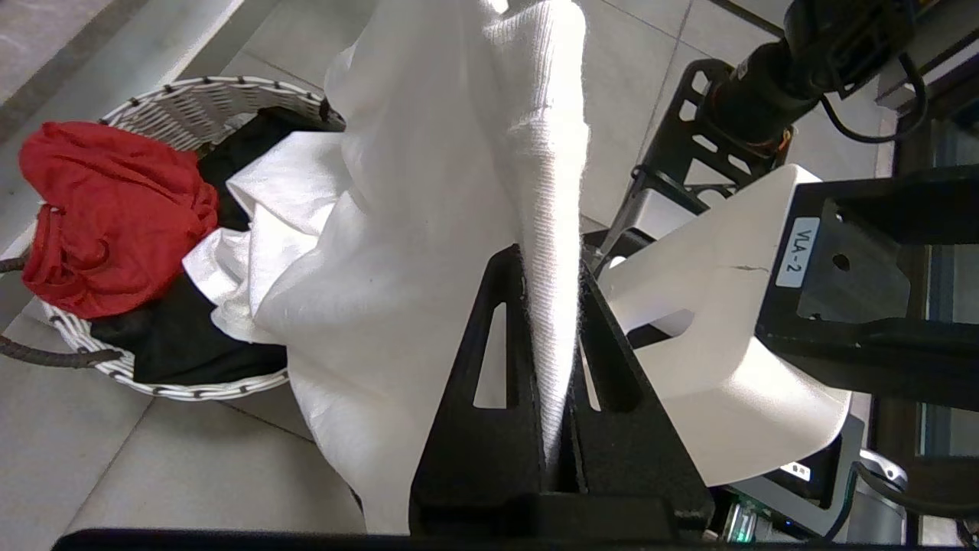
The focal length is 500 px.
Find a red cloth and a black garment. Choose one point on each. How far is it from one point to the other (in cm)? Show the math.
Red cloth: at (127, 215), depth ≈ 48.3 cm
Black garment: at (188, 354), depth ≈ 49.7 cm
Gap in the image plane ≈ 14.8 cm
Depth gap = 49.7 − 48.3 = 1.4 cm
Distance = √(gap in the image plane² + depth gap²) = √(14.8² + 1.4²) = 14.9 cm
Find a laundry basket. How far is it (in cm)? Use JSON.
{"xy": [185, 113], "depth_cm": 60.5}
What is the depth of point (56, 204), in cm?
48.3
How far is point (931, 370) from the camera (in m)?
0.176
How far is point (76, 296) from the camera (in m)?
0.498
